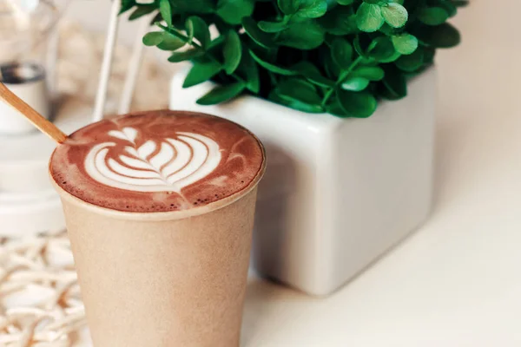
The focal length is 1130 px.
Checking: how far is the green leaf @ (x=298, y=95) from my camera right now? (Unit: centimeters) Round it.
49cm.
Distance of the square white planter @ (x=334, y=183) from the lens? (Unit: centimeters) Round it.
49cm.
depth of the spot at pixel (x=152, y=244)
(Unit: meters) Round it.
0.43m.
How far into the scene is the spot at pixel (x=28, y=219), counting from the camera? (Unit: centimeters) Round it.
56cm.
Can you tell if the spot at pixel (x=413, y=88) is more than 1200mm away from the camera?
No.
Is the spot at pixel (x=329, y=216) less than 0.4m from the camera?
No.
